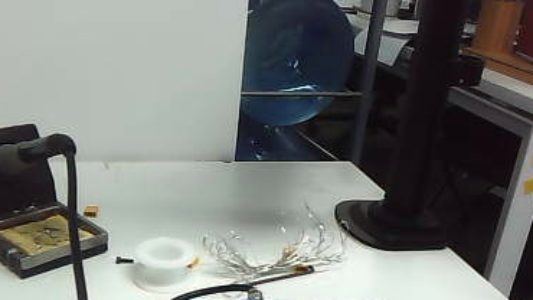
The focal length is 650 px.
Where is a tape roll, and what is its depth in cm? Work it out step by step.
Location: (164, 258)
Endpoints: (136, 263), (190, 263)
Span in pixels = 190 − 136 = 54 px
True span ≈ 3.9 cm
Distance = focal length × true span ÷ span in pixels = 650 × 3.9 ÷ 54 = 46.9 cm
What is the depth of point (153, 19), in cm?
62.1
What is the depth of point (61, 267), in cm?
47.6
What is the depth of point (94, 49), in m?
0.617
